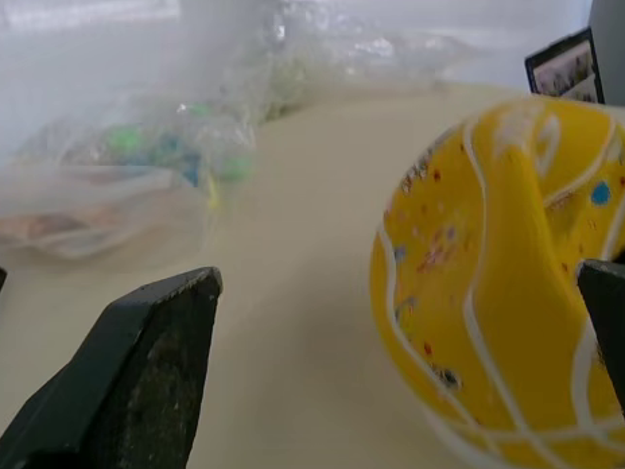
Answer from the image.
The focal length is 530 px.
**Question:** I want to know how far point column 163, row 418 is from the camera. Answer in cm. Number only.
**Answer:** 7.4

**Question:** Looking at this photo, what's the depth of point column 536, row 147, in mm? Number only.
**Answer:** 206

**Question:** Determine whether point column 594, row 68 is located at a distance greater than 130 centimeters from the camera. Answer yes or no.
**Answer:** No

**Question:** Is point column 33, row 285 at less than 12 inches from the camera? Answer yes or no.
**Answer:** No

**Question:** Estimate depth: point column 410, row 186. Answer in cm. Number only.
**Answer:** 24.5

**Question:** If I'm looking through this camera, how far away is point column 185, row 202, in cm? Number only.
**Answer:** 44.7

